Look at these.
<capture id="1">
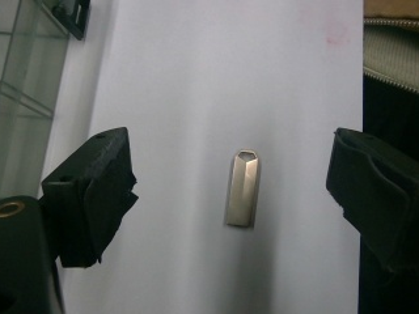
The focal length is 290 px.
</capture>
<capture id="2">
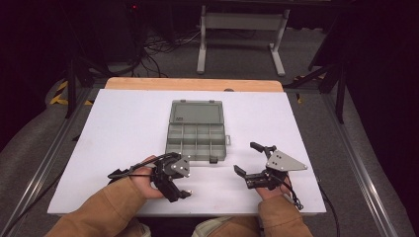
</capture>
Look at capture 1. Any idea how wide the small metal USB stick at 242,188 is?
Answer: 1.5 centimeters
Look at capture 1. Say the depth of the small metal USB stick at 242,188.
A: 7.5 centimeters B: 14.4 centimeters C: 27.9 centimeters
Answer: B
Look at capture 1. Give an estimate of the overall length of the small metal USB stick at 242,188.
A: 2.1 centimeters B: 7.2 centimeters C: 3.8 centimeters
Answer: C
